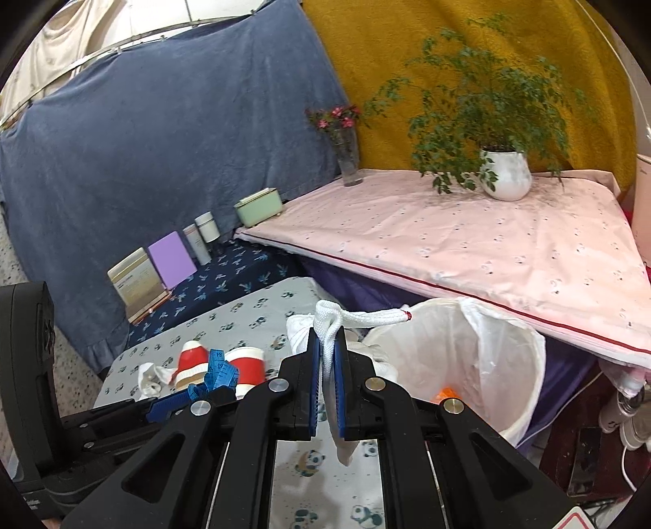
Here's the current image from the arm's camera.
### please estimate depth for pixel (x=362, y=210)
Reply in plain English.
The depth is 78.0 cm.

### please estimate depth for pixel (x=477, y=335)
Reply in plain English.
The depth is 31.8 cm.

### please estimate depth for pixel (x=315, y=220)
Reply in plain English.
The depth is 83.6 cm.

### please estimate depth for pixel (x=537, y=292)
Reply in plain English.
The depth is 26.3 cm.

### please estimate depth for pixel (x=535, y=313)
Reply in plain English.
The depth is 24.8 cm.

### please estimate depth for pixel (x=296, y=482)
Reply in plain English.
The depth is 20.3 cm.

